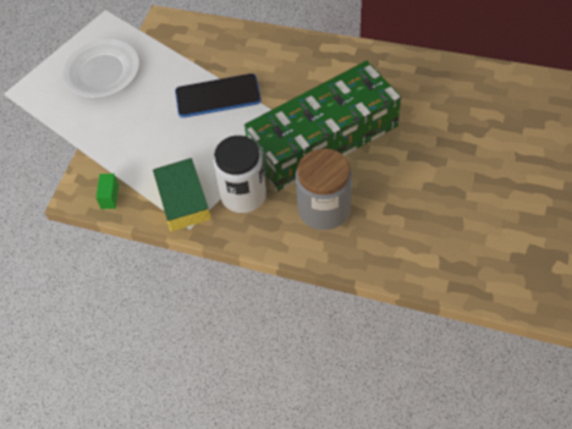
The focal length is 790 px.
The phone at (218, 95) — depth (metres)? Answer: 1.50 m
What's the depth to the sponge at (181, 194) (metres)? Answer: 1.34 m
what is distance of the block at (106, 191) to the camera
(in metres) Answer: 1.36 m
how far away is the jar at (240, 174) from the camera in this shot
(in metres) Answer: 1.26 m
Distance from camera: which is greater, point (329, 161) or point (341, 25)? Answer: point (341, 25)
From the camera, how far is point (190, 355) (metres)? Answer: 2.24 m
